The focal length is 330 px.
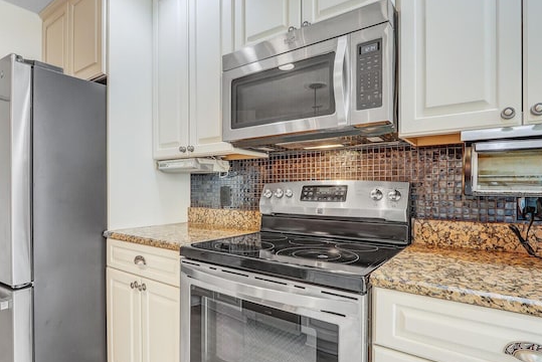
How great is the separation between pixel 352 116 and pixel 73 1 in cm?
203

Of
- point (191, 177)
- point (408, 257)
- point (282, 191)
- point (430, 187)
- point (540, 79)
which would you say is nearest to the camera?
point (540, 79)

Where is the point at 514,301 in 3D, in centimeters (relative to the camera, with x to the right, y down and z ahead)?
(58, 28, 82)

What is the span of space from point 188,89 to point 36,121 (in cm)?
79

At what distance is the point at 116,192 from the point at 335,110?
4.41ft

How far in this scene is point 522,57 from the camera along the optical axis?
106 centimetres

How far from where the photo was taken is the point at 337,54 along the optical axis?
1.33 m

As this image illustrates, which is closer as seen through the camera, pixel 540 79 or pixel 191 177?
pixel 540 79

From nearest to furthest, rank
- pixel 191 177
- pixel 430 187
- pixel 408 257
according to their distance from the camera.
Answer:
1. pixel 408 257
2. pixel 430 187
3. pixel 191 177

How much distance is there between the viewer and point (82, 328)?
5.80 feet

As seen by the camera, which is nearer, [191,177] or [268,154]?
[268,154]

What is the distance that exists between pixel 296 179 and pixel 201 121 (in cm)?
63

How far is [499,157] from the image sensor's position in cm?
123

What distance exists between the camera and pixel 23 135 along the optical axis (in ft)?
5.00

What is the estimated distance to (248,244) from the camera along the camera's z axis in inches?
59.5

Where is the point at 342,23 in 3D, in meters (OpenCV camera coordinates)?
(0.29, -0.64, 1.34)

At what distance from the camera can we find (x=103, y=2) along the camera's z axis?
188cm

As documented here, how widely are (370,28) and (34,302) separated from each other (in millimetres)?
1942

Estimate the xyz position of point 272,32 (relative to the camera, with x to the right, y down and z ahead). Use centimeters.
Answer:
(0, -71, 156)

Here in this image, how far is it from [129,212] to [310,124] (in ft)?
4.10

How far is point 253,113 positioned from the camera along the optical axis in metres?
1.60

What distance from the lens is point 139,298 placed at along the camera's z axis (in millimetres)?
1706

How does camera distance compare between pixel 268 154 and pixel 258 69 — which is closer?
pixel 258 69
